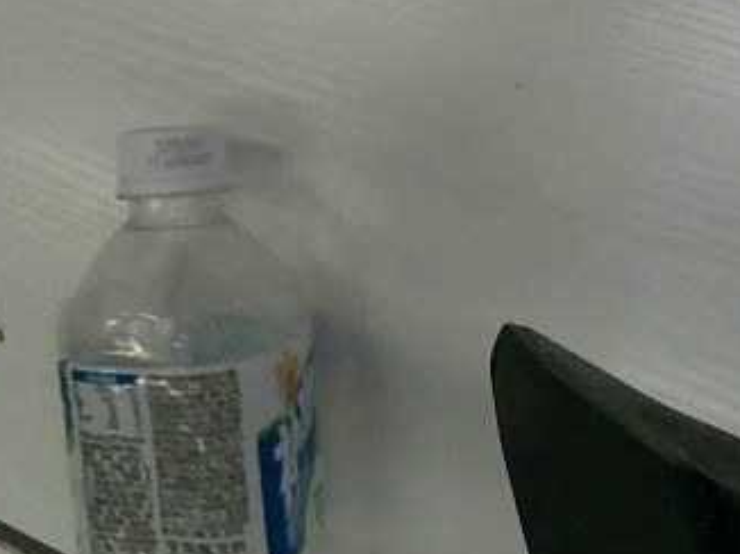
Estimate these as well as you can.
**Question:** Starting at the middle of the photo, does the path to the bottle at (187, 384) head towards or away from the left border?
**Answer:** towards

**Question:** Turn the image a quarter turn counterclockwise. Which of the white cap at (162, 162) or the bottle at (187, 384) would then be further right?
**Answer:** the bottle

